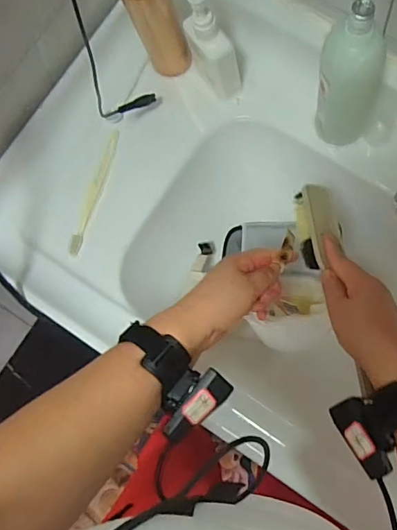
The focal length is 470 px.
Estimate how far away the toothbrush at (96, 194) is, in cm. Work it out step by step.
Opposite edges: (116, 131), (72, 257)
Real size across the view ≈ 17.4 cm
Size in the image = sqrt((116 - 72)^2 + (257 - 131)^2) = 133 px
Depth = focal length * real size / size in the image = 470 * 17.4 / 133 = 61.5 cm
